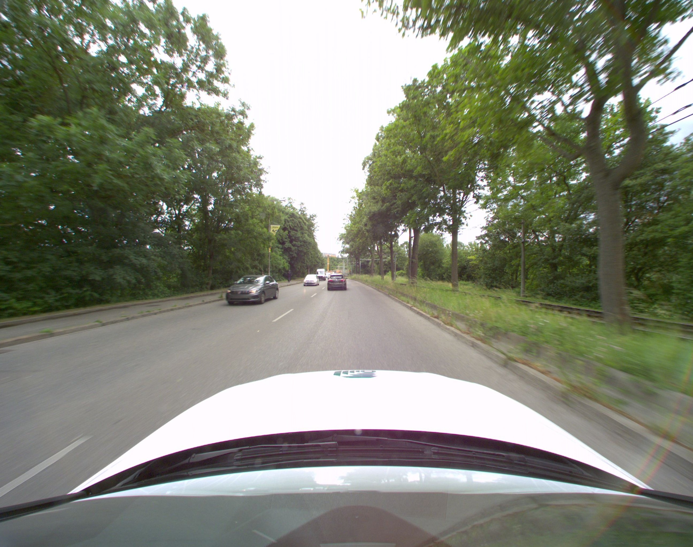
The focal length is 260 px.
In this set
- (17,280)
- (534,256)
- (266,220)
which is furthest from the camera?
(534,256)

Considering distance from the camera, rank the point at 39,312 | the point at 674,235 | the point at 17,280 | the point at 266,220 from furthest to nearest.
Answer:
the point at 266,220 → the point at 674,235 → the point at 39,312 → the point at 17,280

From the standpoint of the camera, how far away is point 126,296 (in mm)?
13706

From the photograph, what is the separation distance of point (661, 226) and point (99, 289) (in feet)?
92.8

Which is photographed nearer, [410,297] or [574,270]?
[410,297]

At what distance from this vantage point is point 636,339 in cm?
327

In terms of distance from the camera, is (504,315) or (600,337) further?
(504,315)

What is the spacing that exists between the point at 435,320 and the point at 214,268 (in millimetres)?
24789

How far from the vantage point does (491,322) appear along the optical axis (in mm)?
5557

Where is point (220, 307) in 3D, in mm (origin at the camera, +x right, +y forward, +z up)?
(-6067, 12036, -1606)

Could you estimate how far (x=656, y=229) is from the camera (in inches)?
574

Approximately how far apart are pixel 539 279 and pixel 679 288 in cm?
1031

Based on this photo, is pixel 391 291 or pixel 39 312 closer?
pixel 39 312

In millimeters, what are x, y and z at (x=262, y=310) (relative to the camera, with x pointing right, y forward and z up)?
(-3723, 10822, -1577)

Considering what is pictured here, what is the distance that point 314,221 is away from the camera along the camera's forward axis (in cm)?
6311

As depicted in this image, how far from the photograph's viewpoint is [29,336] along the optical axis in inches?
237

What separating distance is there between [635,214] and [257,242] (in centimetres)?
2789

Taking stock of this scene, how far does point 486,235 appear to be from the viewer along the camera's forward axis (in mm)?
32504

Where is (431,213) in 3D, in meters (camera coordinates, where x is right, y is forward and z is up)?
(3.84, 12.46, 2.77)

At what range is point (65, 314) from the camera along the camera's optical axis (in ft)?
29.8

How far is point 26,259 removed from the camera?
8.53m

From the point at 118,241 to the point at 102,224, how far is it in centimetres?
317

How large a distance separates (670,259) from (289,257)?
1788 inches
